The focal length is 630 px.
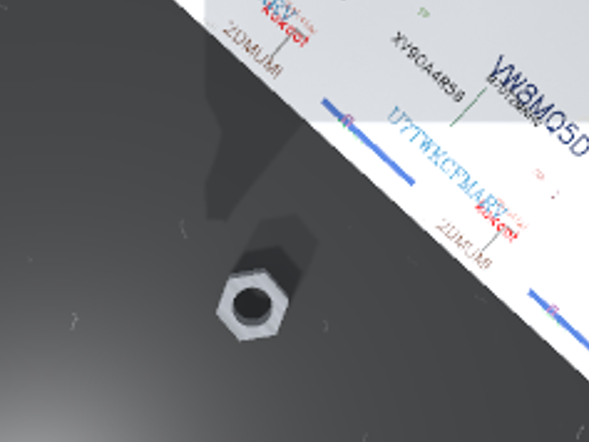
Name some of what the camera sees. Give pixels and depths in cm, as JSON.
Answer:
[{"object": "nut", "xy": [257, 324], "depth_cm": 16.0}]

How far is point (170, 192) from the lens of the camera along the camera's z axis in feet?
0.533

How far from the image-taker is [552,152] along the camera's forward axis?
0.168 metres

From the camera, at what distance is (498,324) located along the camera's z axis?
0.171m

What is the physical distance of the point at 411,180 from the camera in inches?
6.54

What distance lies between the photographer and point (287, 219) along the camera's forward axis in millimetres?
165

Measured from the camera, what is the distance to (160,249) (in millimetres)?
163
